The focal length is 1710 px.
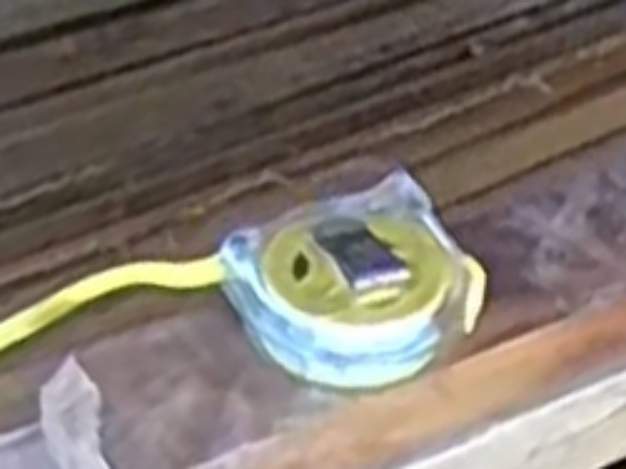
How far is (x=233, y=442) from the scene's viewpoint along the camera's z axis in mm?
488

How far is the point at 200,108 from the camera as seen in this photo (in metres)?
1.62

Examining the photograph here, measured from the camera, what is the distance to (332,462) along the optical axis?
0.51 meters

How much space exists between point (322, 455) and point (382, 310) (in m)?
0.05

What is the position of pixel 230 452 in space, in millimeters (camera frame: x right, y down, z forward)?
(-22, 60, 486)

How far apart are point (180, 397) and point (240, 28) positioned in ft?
3.78

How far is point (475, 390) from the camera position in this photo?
0.53m

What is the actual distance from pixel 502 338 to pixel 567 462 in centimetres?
7.2

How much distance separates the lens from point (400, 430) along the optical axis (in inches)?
20.53

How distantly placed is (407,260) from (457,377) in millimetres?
41

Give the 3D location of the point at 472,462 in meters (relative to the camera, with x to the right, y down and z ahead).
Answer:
(0.051, 0.073, 0.549)

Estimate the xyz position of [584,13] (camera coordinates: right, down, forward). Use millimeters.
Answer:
(291, -238, 1819)

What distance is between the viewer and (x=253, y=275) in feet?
1.69

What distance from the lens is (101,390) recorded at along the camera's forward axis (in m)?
0.50

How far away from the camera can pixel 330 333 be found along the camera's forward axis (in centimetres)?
49.4

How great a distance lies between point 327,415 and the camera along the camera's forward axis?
505 mm

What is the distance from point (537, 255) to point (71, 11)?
3.470 ft
